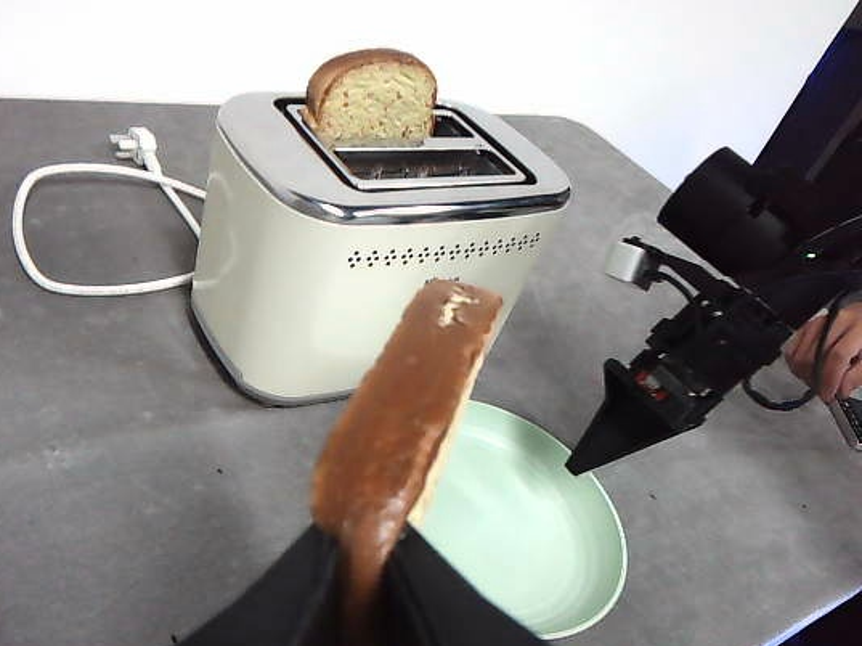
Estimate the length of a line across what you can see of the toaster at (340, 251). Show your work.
True size ≈ 24.5 cm
Edges: (199, 244), (532, 262)
Size in pixels = √((532 − 199)² + (262 − 244)²) = 333 px
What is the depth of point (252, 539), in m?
0.457
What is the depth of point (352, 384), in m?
0.549
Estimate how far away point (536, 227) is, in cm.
51.5
